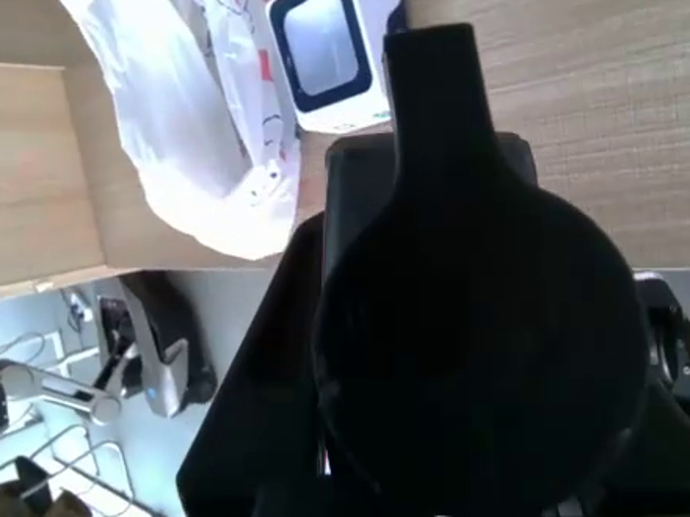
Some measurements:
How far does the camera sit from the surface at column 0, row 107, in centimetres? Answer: 76.9
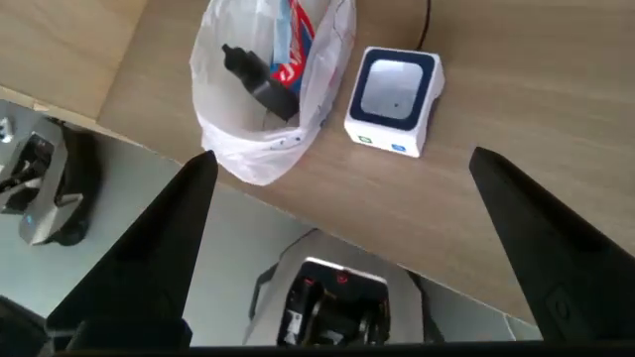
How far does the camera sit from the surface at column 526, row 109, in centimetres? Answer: 38.2
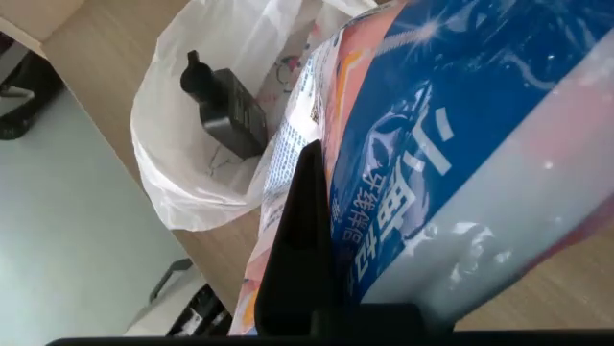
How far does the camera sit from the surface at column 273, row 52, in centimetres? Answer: 39.9
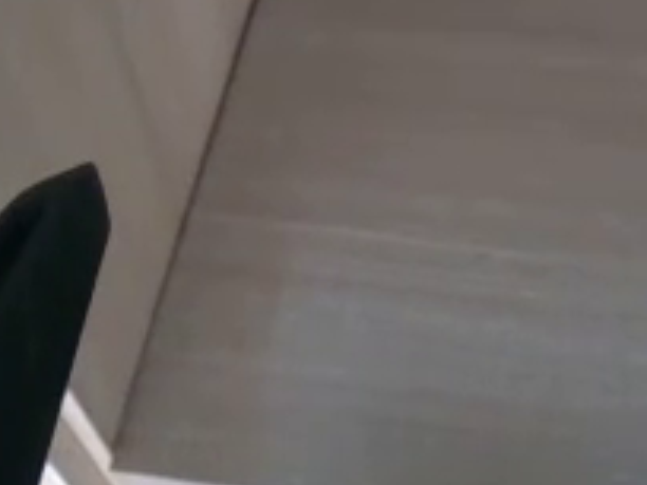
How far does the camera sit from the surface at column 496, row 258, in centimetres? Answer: 47.9
